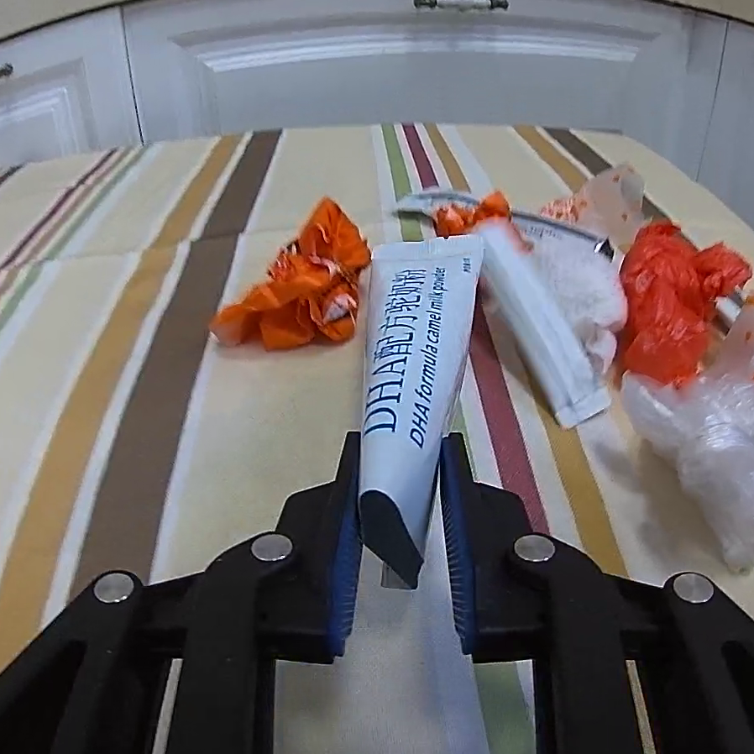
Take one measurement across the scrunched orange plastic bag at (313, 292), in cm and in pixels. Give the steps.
True span ≈ 6.4 cm
Edges: (264, 346), (363, 239)
Span in pixels = sqrt((363 - 264)^2 + (346 - 239)^2) = 146 px
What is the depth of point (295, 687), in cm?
11.3
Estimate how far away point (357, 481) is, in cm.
10.0
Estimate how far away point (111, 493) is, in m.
0.159
